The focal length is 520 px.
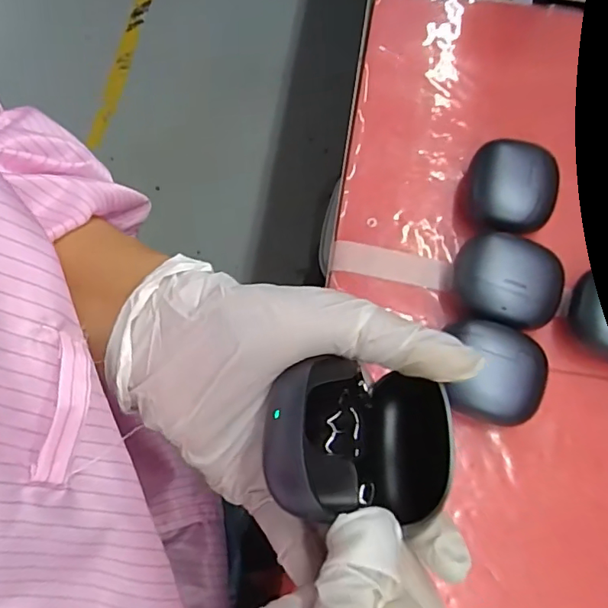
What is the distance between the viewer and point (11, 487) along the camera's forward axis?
5.78 inches

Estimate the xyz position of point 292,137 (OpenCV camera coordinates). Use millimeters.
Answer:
(-39, -580, 1813)

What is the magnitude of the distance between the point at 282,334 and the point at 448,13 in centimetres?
30.0

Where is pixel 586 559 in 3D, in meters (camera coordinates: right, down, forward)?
(0.138, 0.125, 0.254)

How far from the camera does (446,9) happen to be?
362mm

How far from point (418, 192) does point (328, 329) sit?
6.81 inches

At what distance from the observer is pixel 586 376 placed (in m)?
0.28

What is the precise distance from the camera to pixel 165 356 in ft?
0.60

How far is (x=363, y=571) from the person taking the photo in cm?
14.7

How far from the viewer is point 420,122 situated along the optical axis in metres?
0.34

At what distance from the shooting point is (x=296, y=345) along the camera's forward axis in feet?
0.59

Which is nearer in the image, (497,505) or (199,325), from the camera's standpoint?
(199,325)

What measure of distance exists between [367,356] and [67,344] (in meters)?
0.10

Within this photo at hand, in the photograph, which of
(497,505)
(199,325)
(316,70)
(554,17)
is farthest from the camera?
(316,70)

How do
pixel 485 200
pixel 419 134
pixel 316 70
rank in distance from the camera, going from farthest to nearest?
1. pixel 316 70
2. pixel 419 134
3. pixel 485 200

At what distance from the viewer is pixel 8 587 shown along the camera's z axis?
15.5cm

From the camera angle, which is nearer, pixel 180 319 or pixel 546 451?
pixel 180 319

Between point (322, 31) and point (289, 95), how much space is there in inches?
9.25

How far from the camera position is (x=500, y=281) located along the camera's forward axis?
0.888 feet

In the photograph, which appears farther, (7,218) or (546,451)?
(546,451)

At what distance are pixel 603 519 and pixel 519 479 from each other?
0.04 metres

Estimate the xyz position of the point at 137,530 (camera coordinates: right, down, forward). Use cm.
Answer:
(-5.6, 7.5, 17.3)

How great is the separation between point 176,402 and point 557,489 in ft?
0.66
